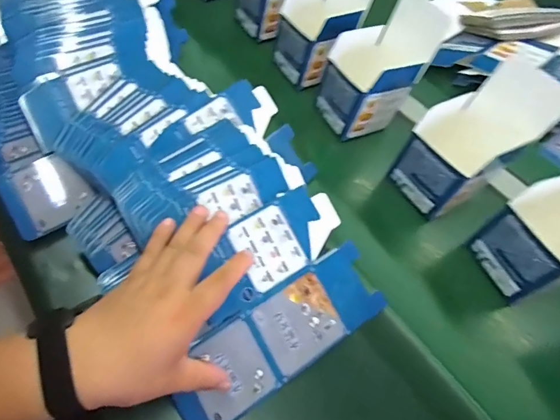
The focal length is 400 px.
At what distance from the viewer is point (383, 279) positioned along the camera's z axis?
2.034 ft

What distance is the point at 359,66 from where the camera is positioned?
600 millimetres

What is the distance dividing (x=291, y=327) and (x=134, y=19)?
0.417 metres

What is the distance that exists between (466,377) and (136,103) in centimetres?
52.7

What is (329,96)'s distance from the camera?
1.900 feet

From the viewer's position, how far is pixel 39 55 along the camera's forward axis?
43.7 cm

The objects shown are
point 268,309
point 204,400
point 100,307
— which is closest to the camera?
point 100,307

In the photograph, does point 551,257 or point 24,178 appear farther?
point 551,257

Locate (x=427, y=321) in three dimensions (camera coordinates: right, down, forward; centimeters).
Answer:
(19.0, 14.5, 60.1)

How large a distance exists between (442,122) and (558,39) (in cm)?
35.5

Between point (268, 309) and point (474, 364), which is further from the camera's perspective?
point (474, 364)

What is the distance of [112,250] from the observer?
405 mm

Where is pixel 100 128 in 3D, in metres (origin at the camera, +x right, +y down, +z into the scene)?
(-0.202, -0.091, 0.423)

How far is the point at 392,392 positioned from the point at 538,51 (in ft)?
1.911

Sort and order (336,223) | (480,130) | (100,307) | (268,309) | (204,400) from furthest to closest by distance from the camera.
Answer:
(480,130), (336,223), (268,309), (204,400), (100,307)

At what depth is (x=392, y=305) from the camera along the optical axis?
61.8 centimetres

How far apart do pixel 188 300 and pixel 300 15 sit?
19.01 inches

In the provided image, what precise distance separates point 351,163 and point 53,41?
1.497ft

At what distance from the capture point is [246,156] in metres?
0.446

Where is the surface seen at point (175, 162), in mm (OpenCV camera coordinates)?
(-114, -51, 424)

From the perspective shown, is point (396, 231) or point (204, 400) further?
point (396, 231)

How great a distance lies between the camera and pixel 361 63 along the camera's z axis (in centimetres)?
59.6

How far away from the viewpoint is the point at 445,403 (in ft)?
1.491
